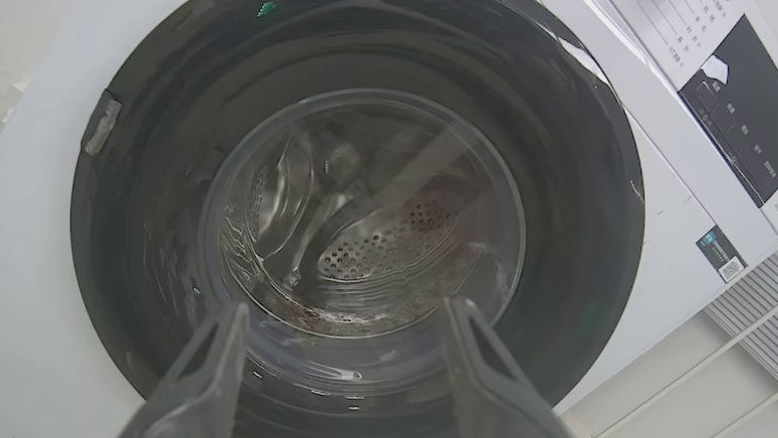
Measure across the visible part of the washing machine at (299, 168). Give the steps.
Actual size ≈ 61.5 cm
Opposite edges: (56, 37), (641, 353)
Size in pixels = √((641 − 56)² + (353 − 37)²) = 665 px
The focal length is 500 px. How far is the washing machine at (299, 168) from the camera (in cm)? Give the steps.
Depth = focal length × actual size / size in pixels = 500 × 61.5 / 665 = 46.2 cm
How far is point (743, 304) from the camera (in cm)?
156.0
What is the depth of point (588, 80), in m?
0.366
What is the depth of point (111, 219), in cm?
40.9
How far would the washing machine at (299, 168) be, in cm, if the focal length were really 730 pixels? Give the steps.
Depth = focal length × actual size / size in pixels = 730 × 61.5 / 665 = 67.5 cm
